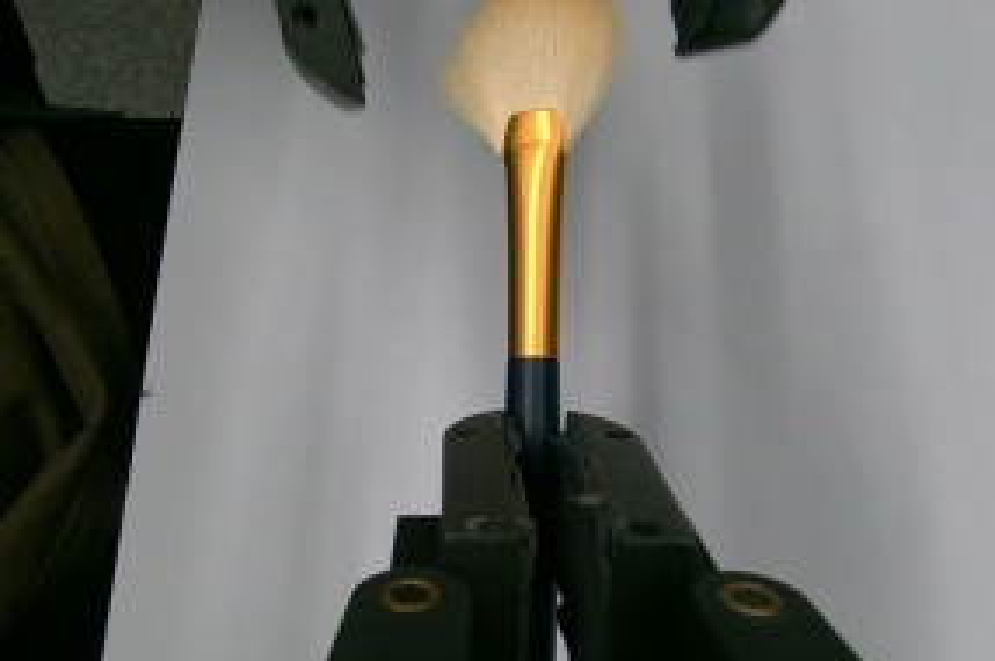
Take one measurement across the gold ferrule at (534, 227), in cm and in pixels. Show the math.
Real size ≈ 2.8 cm
Edges: (534, 113), (534, 356)
Apparent size = 356 − 113 = 243 px
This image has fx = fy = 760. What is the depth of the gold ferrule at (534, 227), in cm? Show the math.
Depth = focal length × real size / apparent size = 760 × 2.8 / 243 = 8.8 cm
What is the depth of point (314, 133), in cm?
25.1
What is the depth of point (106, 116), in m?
0.383
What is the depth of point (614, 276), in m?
0.238
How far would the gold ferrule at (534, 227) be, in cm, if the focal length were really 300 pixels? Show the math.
Depth = focal length × real size / apparent size = 300 × 2.8 / 243 = 3.5 cm
